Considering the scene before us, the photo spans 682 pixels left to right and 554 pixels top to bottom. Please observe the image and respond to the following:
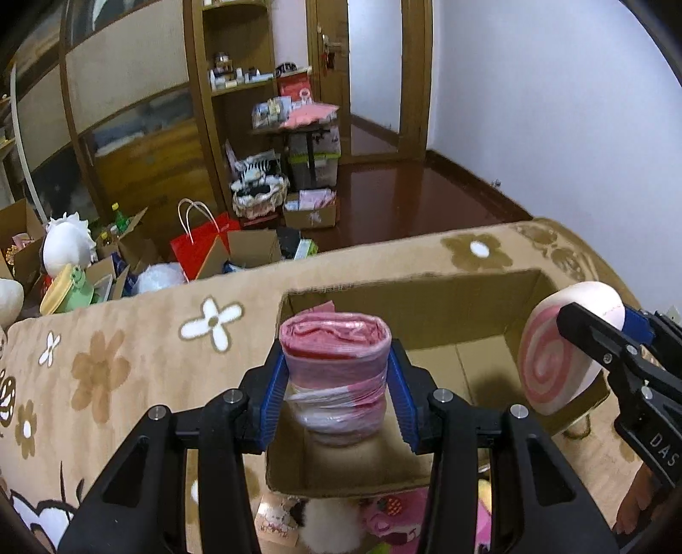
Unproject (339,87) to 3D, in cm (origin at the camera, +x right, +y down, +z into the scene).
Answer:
(0.8, -125.5, 140.3)

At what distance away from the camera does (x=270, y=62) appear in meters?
0.954

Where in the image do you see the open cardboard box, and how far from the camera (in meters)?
[426, 298], 0.212 meters

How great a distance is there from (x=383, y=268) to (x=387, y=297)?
0.538 ft

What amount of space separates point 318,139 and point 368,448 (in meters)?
1.176

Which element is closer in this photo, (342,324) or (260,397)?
(260,397)

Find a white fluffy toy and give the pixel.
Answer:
[328,524]

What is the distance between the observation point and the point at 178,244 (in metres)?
0.713

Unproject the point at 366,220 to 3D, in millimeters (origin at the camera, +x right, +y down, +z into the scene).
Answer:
(144, -295, 1308)

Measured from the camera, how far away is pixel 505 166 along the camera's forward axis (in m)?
1.252

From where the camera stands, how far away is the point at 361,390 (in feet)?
0.325

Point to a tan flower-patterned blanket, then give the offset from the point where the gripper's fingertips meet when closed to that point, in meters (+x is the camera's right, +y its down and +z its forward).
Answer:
(149, 350), offset (-0.249, 0.060, 0.145)

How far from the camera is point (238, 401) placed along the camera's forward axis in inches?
2.87

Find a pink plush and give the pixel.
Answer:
[384, 516]

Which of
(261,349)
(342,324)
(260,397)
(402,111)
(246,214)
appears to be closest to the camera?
(260,397)

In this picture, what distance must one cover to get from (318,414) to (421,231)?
1255mm

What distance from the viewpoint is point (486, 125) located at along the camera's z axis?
1258 millimetres

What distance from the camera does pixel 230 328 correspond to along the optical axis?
0.306m

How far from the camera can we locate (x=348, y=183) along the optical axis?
1.626 metres

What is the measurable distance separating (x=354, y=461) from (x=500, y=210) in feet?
5.417

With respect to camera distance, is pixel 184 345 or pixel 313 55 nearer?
pixel 184 345

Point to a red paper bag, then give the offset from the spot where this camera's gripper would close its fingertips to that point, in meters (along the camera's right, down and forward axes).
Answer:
[200, 247], offset (-0.408, -0.126, 0.578)
